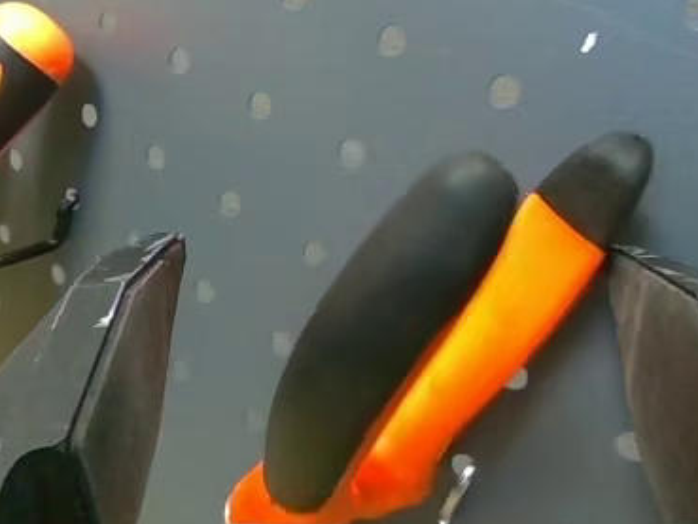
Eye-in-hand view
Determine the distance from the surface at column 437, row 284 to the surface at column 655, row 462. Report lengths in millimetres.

44

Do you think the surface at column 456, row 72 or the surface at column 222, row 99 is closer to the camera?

surface at column 456, row 72

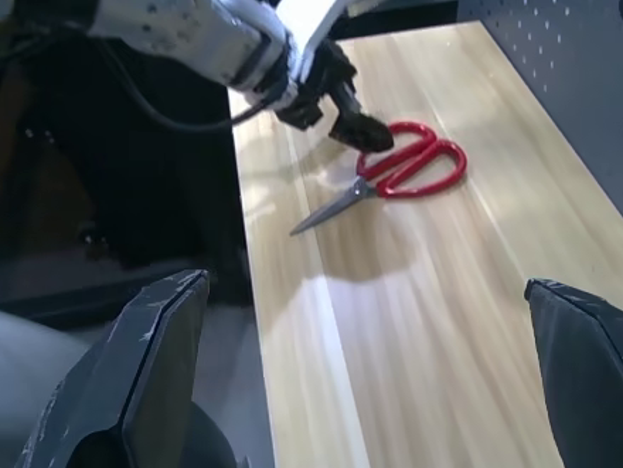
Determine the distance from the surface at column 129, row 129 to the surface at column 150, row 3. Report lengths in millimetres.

680

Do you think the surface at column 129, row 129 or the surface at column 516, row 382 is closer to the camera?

surface at column 516, row 382

